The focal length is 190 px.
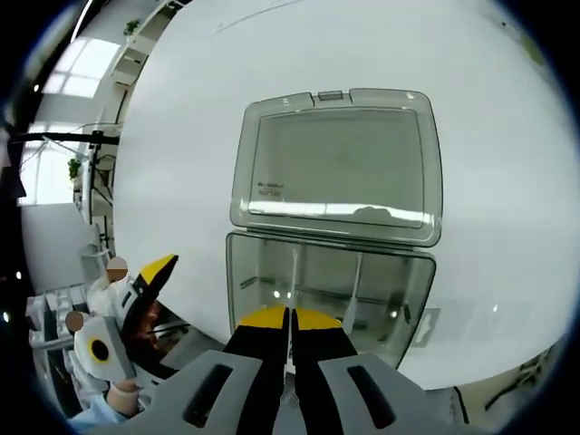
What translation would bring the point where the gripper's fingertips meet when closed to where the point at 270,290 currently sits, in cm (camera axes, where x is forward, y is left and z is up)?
(6.9, 2.6, -1.1)

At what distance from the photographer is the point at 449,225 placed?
0.401 feet

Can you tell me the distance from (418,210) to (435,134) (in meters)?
0.058

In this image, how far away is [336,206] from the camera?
0.136 metres

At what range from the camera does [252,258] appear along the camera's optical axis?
0.191 meters

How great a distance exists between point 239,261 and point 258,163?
3.50 inches

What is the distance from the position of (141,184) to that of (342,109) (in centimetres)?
40.5

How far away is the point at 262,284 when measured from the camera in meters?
0.199

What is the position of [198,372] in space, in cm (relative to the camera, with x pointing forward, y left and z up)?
(4.5, 3.2, -5.2)

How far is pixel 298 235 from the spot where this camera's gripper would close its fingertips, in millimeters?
54

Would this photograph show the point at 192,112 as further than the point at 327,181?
Yes

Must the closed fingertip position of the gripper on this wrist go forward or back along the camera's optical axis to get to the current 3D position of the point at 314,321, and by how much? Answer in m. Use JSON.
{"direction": "back", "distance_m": 0.032}

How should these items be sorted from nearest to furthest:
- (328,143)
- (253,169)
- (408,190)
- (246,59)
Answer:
1. (408,190)
2. (328,143)
3. (253,169)
4. (246,59)

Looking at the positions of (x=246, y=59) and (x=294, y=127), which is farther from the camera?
(x=246, y=59)

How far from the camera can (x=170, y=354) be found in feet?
0.702

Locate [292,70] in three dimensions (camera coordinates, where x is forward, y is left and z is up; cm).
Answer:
(16.7, -0.1, 17.1)

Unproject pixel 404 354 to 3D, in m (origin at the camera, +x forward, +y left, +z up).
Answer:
(0.101, -0.086, -0.101)

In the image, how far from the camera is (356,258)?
15.7 centimetres

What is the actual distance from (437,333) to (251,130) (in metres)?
0.269

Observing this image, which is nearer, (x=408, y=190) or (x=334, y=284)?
(x=408, y=190)

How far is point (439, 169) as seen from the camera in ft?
0.322

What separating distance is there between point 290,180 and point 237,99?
0.146m

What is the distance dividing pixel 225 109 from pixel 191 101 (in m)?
0.097

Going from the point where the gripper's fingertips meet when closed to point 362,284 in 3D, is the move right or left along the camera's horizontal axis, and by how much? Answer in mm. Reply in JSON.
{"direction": "right", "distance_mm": 59}

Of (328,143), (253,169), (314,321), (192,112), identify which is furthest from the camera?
(192,112)

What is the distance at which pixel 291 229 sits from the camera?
0.469 feet

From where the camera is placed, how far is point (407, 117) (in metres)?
0.109
